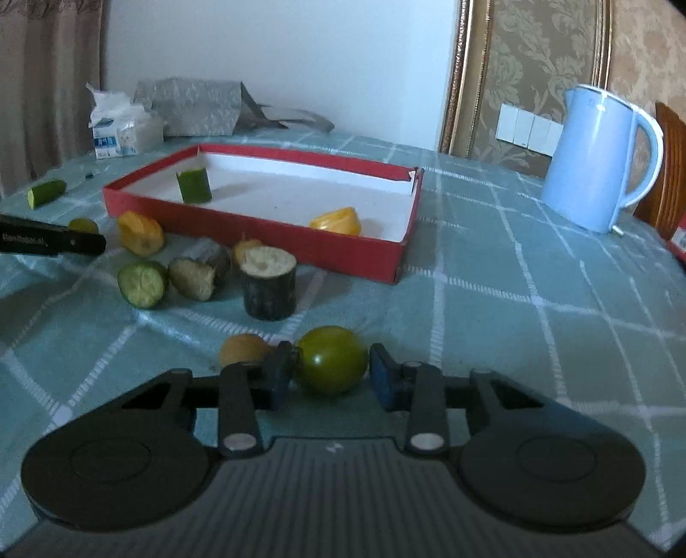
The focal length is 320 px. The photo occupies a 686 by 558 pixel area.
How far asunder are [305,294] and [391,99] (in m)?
0.722

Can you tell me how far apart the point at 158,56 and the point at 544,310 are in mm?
1225

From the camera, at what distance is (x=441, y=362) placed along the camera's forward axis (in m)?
0.176

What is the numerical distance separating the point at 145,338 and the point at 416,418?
167 millimetres

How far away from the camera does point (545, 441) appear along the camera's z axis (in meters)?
0.048

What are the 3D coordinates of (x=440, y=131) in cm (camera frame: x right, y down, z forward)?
(25.5, -33.3, 68.0)

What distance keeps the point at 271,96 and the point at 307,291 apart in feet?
2.620

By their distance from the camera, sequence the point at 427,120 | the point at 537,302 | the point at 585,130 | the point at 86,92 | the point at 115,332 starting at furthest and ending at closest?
the point at 86,92 → the point at 427,120 → the point at 585,130 → the point at 537,302 → the point at 115,332

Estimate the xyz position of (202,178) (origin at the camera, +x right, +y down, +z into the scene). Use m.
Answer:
(-0.136, -0.098, 0.305)

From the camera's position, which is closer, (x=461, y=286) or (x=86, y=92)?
(x=461, y=286)

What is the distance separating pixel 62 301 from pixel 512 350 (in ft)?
1.079

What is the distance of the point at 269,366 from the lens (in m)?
0.100

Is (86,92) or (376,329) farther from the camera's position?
(86,92)

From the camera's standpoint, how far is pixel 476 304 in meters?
0.222

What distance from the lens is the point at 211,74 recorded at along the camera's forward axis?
2.624 feet

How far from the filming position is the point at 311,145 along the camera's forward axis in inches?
21.83

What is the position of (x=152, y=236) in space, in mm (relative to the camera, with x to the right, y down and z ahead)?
(-152, -30, 239)

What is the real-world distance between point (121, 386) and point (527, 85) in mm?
860

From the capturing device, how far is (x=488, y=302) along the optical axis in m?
0.225

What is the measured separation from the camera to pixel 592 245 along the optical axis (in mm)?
346

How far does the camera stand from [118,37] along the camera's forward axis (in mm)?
753

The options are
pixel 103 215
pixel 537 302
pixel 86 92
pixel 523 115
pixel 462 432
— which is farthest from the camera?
pixel 86 92

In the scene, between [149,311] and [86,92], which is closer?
[149,311]
